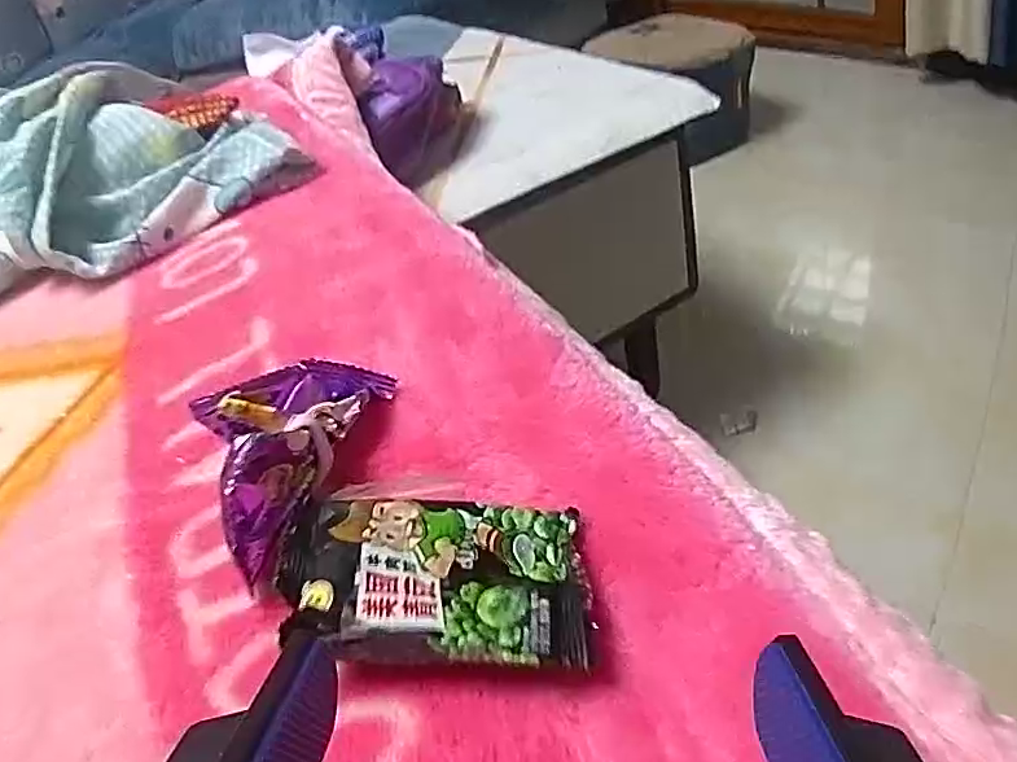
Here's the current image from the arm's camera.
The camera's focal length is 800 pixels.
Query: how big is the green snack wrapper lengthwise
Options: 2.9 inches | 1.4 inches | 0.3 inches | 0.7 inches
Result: 2.9 inches
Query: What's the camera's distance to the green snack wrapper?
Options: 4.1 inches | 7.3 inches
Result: 7.3 inches
